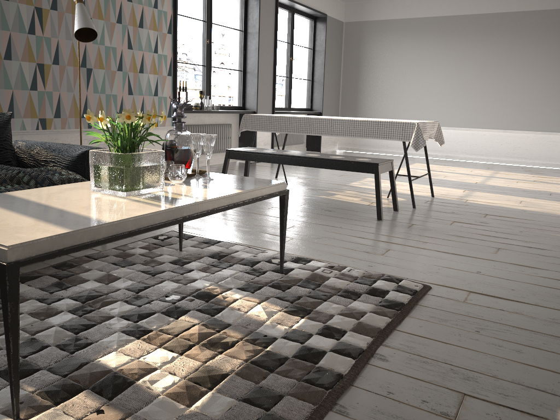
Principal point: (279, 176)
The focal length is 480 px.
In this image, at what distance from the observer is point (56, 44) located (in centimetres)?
448

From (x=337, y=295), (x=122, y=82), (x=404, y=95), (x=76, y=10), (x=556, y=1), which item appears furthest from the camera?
(x=404, y=95)

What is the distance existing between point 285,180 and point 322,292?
3232 millimetres

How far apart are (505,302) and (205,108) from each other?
5030 mm

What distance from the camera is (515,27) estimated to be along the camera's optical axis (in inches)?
328

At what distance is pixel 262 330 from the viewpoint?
1.89 meters

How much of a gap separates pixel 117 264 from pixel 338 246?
1.35 meters

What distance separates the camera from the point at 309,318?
1999mm

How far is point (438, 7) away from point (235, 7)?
395 centimetres

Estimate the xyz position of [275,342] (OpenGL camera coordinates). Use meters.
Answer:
(-0.02, -0.61, -1.78)

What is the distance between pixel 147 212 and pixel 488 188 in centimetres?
499

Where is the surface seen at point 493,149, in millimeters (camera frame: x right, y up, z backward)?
(3835, 493, -8711)

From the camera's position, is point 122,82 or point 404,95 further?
point 404,95

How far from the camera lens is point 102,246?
9.67 ft

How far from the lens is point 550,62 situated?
26.6 ft

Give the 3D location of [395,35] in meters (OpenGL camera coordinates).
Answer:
(2.23, 2.75, -9.39)

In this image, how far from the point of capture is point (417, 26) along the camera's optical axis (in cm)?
916

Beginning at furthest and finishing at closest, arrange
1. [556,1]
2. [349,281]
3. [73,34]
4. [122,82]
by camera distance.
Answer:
[556,1], [122,82], [73,34], [349,281]

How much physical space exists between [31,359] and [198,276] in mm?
938

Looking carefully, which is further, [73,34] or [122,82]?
[122,82]

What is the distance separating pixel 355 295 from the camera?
2.26 metres

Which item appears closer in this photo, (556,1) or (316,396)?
(316,396)

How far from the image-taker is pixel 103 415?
1341 millimetres
